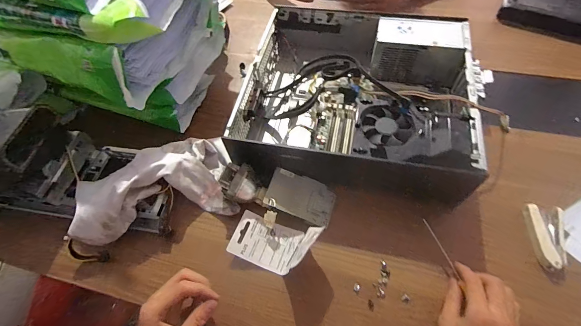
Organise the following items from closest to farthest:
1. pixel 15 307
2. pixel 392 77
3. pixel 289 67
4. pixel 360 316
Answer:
1. pixel 360 316
2. pixel 392 77
3. pixel 289 67
4. pixel 15 307

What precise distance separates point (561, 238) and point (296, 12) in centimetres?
59.1

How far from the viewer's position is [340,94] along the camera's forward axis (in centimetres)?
57.6

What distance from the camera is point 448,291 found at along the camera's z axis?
0.394 metres

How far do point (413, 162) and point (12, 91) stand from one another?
0.657 metres

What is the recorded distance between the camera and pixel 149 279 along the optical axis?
0.448m

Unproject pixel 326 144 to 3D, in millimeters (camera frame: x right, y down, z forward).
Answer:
(64, -33, 517)

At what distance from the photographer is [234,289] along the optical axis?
0.427 metres

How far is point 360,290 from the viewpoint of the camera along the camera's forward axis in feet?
1.351

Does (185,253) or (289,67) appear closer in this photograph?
(185,253)

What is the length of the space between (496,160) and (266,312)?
0.453m

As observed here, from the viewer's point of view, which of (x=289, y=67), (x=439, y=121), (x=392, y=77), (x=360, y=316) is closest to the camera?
(x=360, y=316)

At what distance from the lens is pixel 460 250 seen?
44.0 cm

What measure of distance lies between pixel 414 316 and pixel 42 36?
26.98 inches

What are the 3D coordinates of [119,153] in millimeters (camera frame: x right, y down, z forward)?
(-288, -15, 492)

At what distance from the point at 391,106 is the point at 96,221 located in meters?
0.487

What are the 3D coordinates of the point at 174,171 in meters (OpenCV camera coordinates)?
(-0.179, 0.013, 0.453)

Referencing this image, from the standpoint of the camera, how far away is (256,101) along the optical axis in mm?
524

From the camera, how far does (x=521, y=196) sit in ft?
1.520

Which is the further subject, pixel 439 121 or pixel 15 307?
pixel 15 307

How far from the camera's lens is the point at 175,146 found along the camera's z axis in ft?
1.645

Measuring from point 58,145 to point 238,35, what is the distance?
1.544ft

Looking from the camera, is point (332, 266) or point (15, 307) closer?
point (332, 266)
